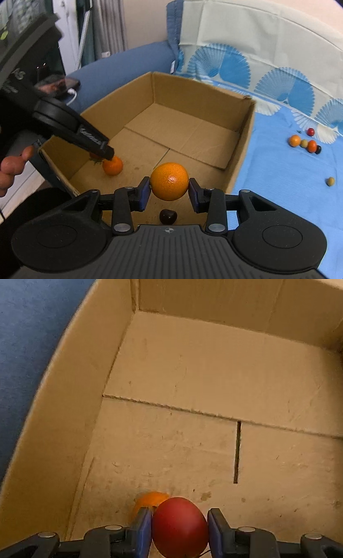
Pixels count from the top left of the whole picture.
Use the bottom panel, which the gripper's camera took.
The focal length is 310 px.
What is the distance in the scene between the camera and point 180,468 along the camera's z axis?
26.5 cm

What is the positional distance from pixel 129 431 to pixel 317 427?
0.191m

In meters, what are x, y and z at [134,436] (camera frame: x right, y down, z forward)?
(-0.034, 0.016, 0.279)

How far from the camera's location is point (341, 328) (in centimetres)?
31.6

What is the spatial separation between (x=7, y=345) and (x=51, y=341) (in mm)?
51

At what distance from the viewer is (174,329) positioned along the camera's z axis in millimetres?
348

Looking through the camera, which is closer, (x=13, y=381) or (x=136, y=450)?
(x=13, y=381)

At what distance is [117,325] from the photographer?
0.308m

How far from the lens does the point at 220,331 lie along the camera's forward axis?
35.2 cm

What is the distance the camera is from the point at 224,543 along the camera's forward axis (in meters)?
0.102

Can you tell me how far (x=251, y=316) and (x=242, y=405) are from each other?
0.387 ft

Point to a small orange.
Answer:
(150,499)

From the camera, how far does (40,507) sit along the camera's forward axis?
0.599ft

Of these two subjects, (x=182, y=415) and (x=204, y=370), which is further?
(x=204, y=370)

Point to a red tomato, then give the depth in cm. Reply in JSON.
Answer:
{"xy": [180, 528], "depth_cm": 12.7}

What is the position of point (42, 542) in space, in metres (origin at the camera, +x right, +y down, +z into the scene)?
(-0.043, 0.040, 0.089)

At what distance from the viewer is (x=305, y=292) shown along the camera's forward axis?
0.293 m

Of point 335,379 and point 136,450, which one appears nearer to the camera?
point 136,450

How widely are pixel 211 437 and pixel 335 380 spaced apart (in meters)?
0.174
